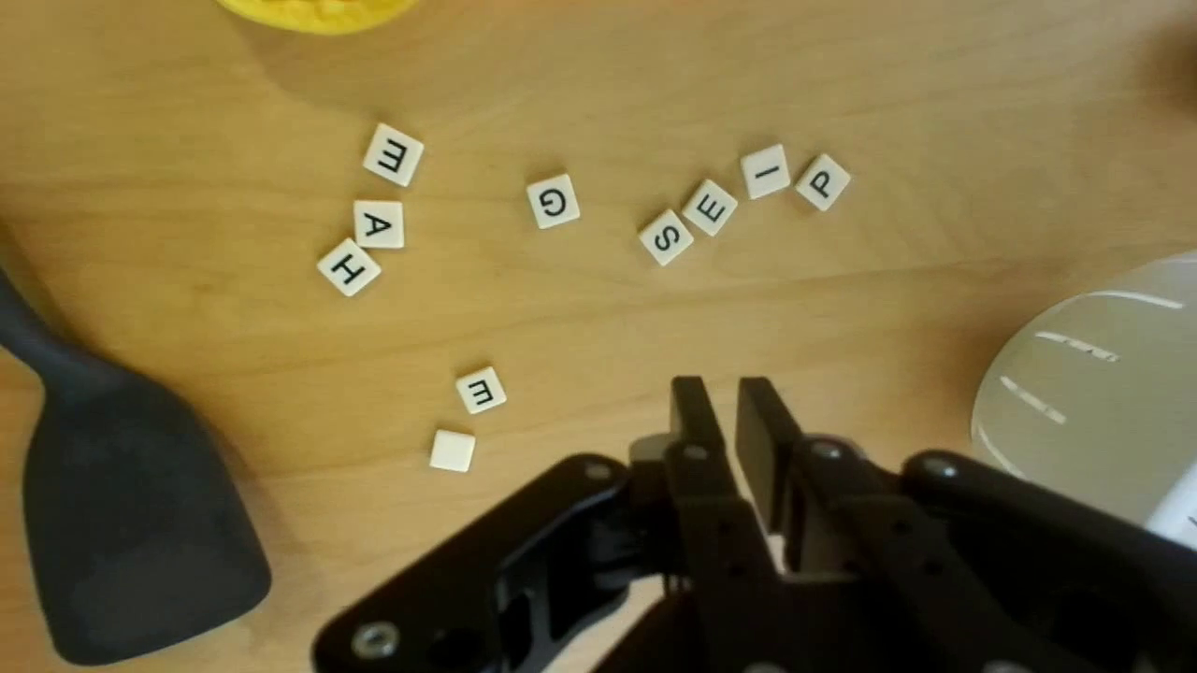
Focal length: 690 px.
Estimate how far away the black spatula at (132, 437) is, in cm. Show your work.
Actual size ≈ 7.4 cm
Edge pixels: (24, 472), (199, 416)
Size in the image = √((199 - 24)² + (472 - 416)²) = 184 px
Depth = focal length · actual size / size in the image = 690 · 7.4 / 184 = 27.8 cm
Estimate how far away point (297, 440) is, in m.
0.317
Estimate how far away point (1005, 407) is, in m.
0.302
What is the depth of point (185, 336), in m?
0.290
